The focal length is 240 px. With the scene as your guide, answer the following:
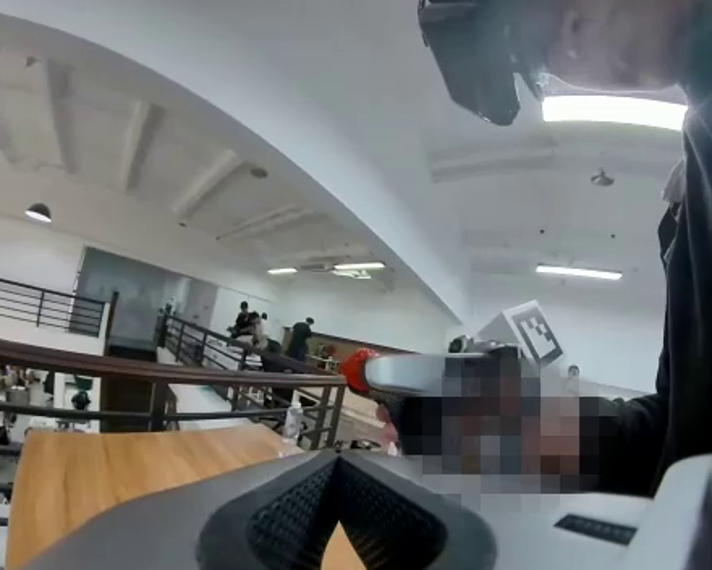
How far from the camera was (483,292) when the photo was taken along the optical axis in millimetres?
4551

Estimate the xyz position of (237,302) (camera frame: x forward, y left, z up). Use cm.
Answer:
(616.1, 318.5, -38.3)

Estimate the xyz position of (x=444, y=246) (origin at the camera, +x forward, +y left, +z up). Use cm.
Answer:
(329.3, -119.0, 53.5)

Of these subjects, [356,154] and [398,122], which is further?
[398,122]

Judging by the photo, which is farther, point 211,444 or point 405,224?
point 405,224

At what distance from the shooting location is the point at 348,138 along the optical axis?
170.9 centimetres

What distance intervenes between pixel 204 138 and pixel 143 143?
4.041 feet

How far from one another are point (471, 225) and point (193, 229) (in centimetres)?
602.1

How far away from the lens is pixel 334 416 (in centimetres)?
163.3

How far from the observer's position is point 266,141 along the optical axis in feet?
3.745

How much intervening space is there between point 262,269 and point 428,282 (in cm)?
536.6

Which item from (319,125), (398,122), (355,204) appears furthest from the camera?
(398,122)

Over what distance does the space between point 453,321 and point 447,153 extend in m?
2.903

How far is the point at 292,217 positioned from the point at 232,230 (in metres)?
1.967

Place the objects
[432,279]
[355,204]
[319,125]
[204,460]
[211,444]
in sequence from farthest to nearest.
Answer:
[432,279] > [355,204] > [319,125] > [211,444] > [204,460]

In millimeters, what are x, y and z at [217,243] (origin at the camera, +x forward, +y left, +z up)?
(5932, 3570, 1182)

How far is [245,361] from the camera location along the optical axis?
2580 millimetres

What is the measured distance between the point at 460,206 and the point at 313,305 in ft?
14.655

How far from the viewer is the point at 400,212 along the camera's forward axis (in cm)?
229.6

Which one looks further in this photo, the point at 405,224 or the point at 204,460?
the point at 405,224

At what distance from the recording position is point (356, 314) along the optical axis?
5862 mm

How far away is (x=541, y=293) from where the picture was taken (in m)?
4.018

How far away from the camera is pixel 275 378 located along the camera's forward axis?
1.243m
